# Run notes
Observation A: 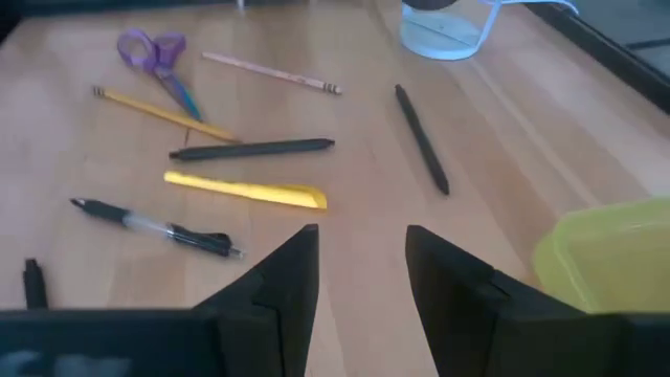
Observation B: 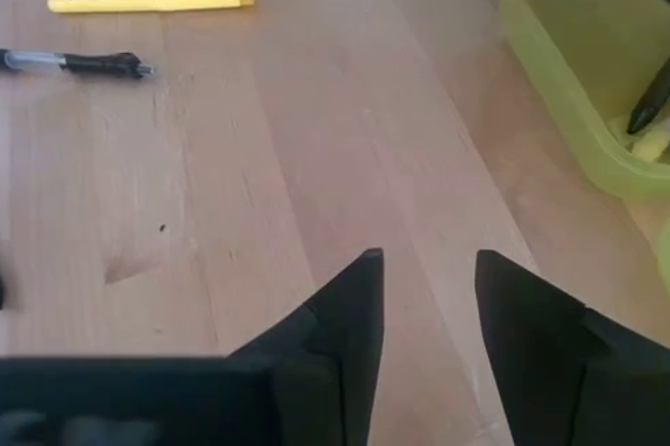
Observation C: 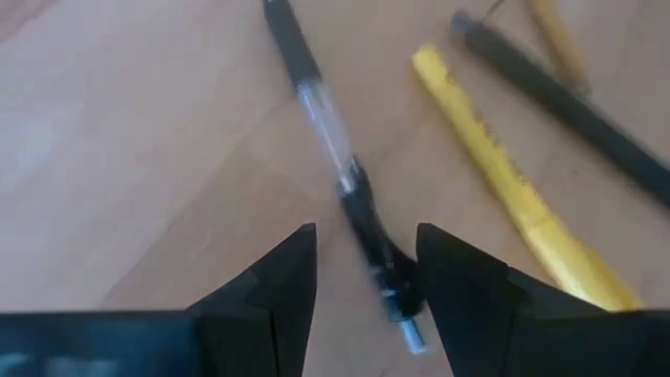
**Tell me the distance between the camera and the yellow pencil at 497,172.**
around 11.2 centimetres

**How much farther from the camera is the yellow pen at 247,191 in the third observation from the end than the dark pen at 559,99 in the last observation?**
14.5 centimetres

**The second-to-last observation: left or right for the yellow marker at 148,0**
left

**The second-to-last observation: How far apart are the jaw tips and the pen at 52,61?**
around 27.5 centimetres

